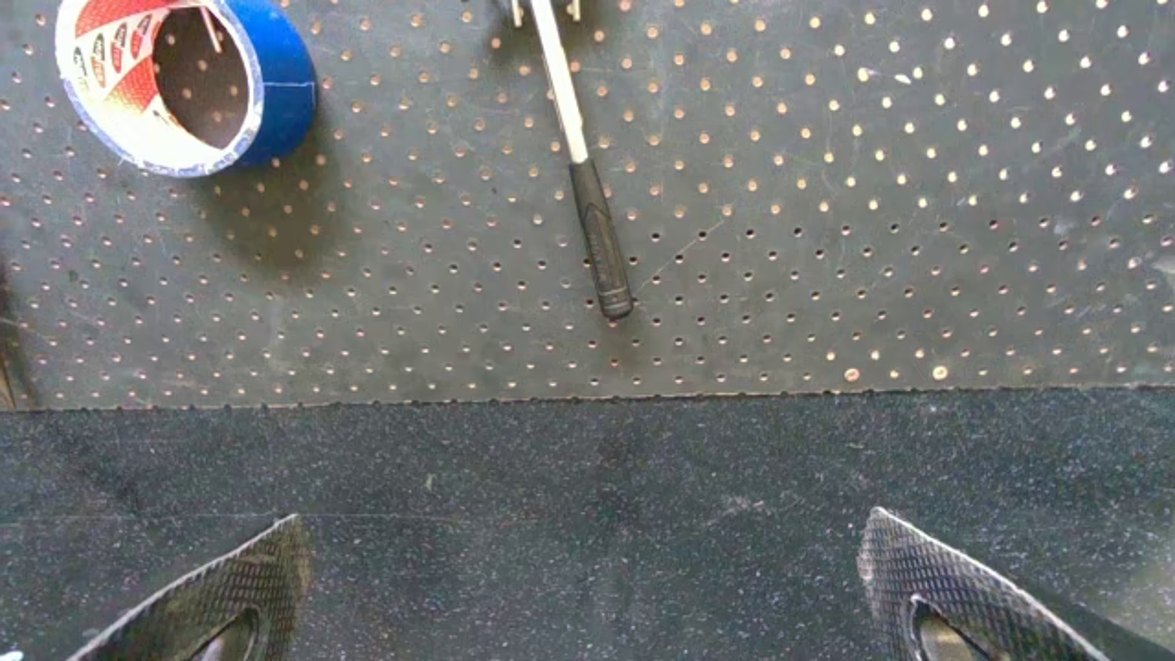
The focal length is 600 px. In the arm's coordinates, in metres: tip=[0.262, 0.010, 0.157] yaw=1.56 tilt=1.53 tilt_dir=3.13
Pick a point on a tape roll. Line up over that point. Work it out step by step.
Tape roll: pixel (107, 28)
Spot straight below the gripper: below the picture
Error right in the picture ≈ -0.221 m
Error up in the picture ≈ 0.236 m
Picture right, in the arm's axes = (cos(yaw), sin(yaw)) = (cos(1.56), sin(1.56)) = (0.011, 1.000)
Picture up, in the arm's axes = (-sin(yaw), cos(yaw)) = (-1.000, 0.011)
Move = error right × picture right + error up × picture up = -0.221 × (0.011, 1.000) + 0.236 × (-1.000, 0.011) = (-0.238, -0.218) m
New position = tip + move = (0.262, 0.010) + (-0.238, -0.218) = (0.024, -0.208) m
Length of the move = √((-0.238)² + (-0.218)²) = 0.323 m
Lined up before moving (within 0.02 m)? 0.323 ≥ 0.02, so no
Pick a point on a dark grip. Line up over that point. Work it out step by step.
Dark grip: pixel (606, 256)
Spot straight below the gripper: below the picture
Error right in the picture ≈ 0.004 m
Error up in the picture ≈ 0.236 m
Picture right, in the arm's axes = (cos(yaw), sin(yaw)) = (cos(1.56), sin(1.56)) = (0.011, 1.000)
Picture up, in the arm's axes = (-sin(yaw), cos(yaw)) = (-1.000, 0.011)
Move = error right × picture right + error up × picture up = 0.004 × (0.011, 1.000) + 0.236 × (-1.000, 0.011) = (-0.236, 0.007) m
New position = tip + move = (0.262, 0.010) + (-0.236, 0.007) = (0.026, 0.017) m
Length of the move = √((-0.236)² + 0.007²) = 0.236 m
Lined up before moving (within 0.02 m)? 0.236 ≥ 0.02, so no
